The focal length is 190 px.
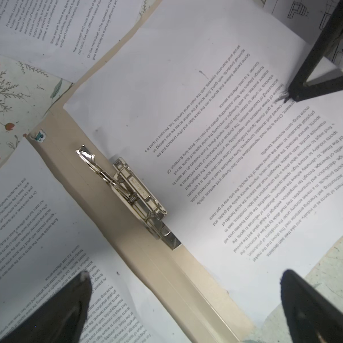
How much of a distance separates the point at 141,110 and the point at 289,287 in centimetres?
19.3

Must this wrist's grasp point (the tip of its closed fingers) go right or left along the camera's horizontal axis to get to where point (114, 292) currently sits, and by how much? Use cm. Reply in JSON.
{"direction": "left", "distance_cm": 6.6}

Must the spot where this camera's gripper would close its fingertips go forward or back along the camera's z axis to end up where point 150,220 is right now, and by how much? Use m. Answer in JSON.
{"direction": "forward", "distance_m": 0.113}

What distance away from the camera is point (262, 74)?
197 mm

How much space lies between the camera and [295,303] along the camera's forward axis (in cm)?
7.9

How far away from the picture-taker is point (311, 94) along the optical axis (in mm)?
163

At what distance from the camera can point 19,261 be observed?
0.232m

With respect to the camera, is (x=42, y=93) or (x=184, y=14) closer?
(x=184, y=14)

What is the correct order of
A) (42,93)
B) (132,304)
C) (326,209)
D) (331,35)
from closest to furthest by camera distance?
(331,35)
(326,209)
(132,304)
(42,93)

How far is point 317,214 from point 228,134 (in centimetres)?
11.6

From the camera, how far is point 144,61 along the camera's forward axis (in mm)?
218

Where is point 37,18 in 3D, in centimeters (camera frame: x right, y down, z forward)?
(-16.1, -17.3, 24.5)

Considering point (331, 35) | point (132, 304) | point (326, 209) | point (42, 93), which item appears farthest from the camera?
point (42, 93)

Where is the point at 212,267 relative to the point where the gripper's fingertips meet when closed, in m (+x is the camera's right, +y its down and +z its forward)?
(0.037, 0.041, 0.101)

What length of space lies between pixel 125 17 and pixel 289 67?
0.624 ft

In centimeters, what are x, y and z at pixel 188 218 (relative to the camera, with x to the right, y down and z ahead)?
(1.9, 4.6, 20.1)

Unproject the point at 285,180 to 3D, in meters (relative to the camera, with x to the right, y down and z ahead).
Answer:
(0.117, 0.009, 0.188)

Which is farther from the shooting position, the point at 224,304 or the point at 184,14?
the point at 184,14

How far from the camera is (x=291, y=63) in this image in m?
0.193

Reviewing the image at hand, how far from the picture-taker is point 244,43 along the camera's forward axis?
0.201 m

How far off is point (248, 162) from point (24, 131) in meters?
0.259

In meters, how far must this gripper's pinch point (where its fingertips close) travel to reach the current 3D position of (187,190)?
0.114

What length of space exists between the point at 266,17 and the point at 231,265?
0.248 m

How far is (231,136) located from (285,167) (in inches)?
2.44

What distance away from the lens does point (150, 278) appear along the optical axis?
0.206 metres

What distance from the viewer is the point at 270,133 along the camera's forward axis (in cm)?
19.2

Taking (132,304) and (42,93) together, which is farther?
(42,93)
